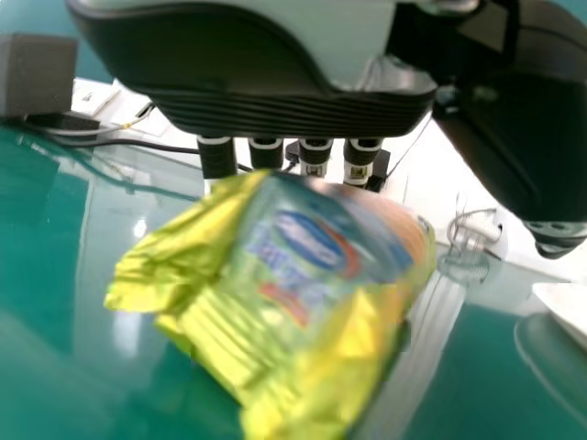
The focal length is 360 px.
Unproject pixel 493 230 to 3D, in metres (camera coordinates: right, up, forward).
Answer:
(0.299, -0.030, 0.509)

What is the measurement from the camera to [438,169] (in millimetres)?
551

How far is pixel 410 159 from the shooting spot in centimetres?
55.2

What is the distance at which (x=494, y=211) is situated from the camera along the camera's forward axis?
539mm

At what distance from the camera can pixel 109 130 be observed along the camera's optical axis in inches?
19.88

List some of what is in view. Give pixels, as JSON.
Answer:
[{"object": "packet", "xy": [303, 275]}]

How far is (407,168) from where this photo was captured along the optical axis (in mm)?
532

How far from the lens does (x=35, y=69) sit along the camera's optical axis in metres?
0.363

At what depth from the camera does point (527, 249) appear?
1.525 ft

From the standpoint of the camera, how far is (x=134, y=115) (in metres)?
0.570
